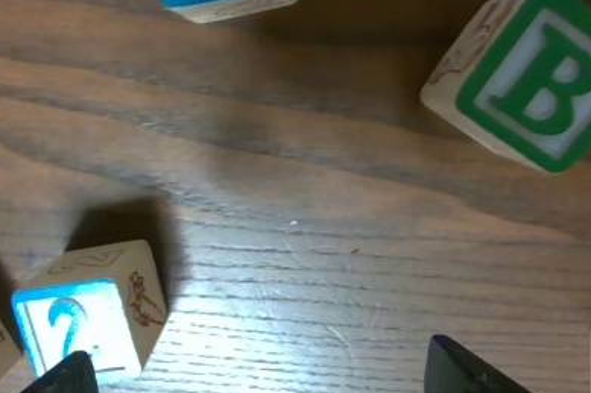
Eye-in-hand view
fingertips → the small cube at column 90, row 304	51 mm.
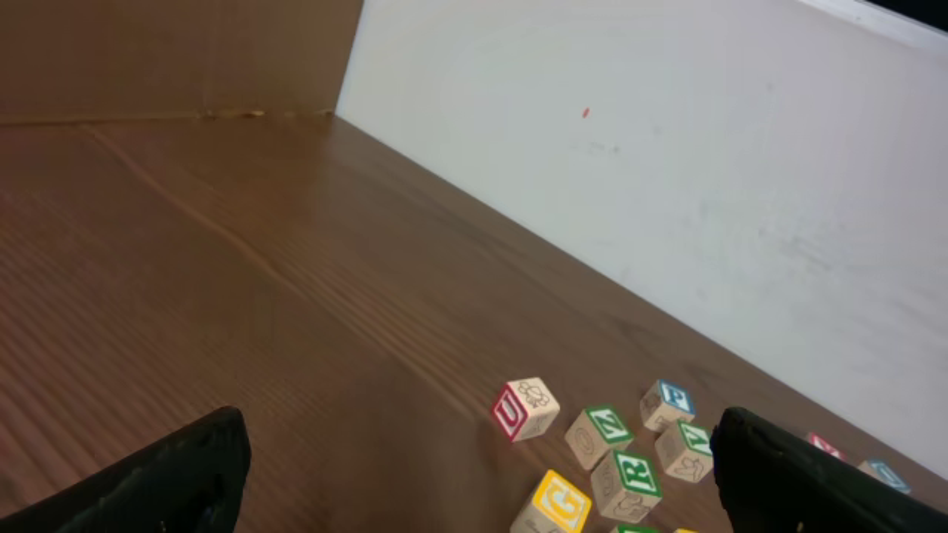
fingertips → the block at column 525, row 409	232 mm.
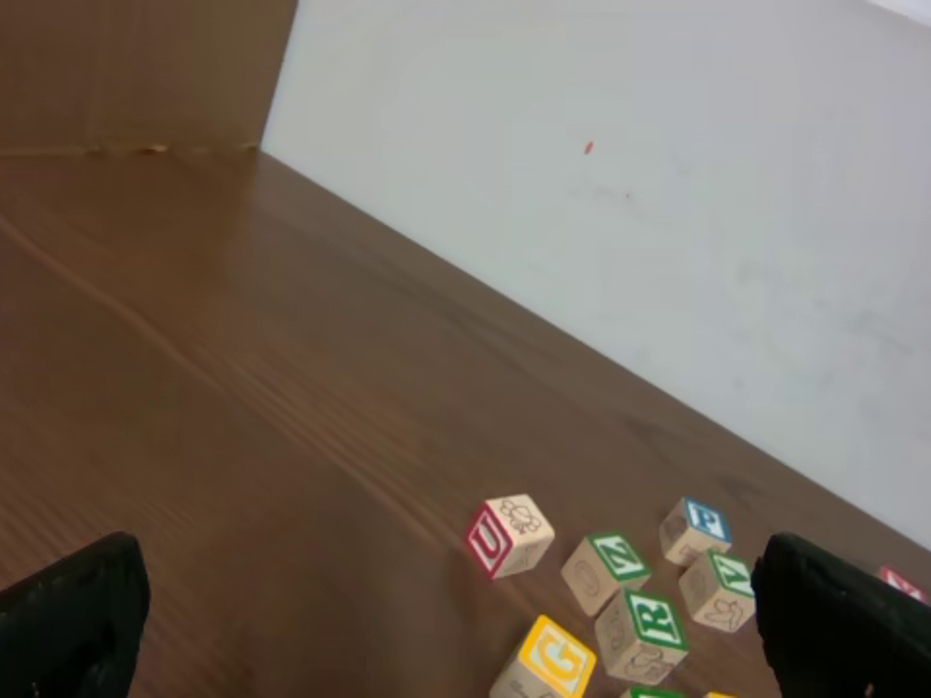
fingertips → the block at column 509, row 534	232 mm.
